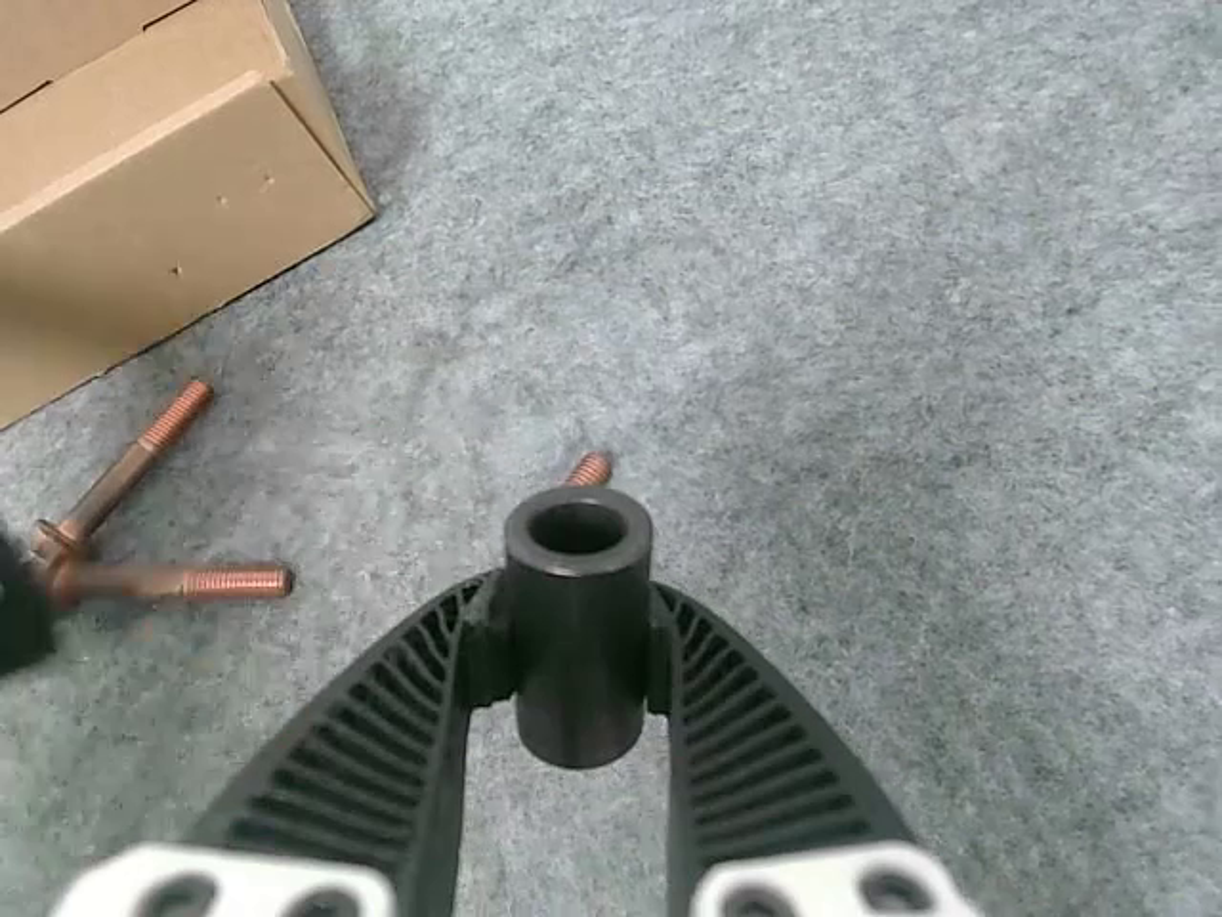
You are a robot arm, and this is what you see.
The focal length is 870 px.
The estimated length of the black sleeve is 0.04 meters.
